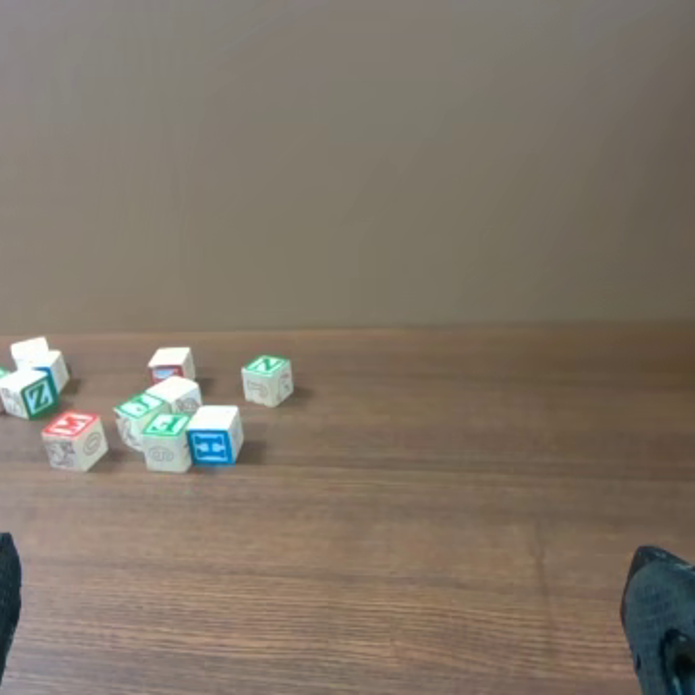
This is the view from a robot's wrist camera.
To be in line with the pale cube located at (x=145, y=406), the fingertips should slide 132 mm left.
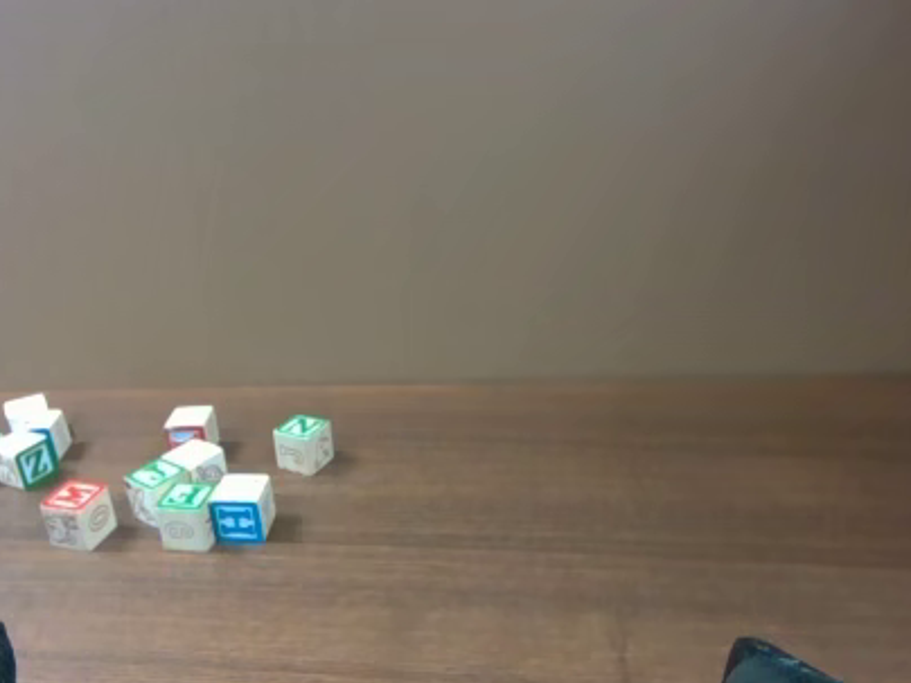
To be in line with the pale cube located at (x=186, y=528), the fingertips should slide 109 mm left.
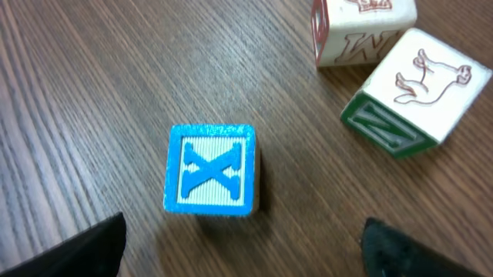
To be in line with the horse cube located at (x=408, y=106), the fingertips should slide 53 mm right.
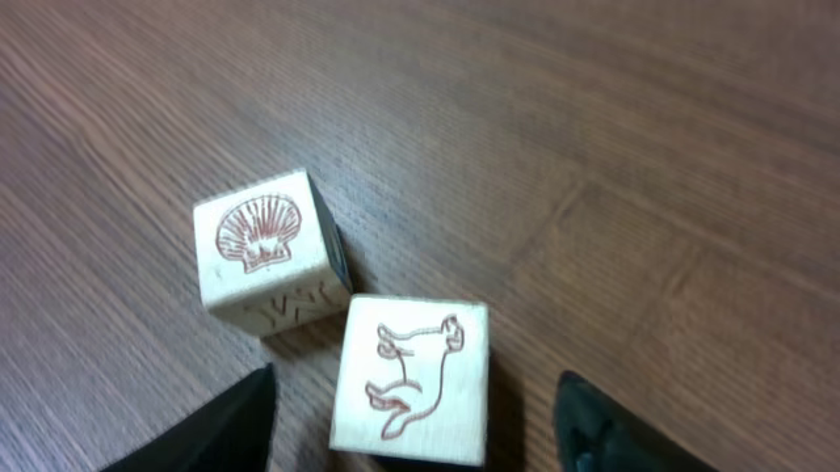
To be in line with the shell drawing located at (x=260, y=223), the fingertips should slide 37 mm left.
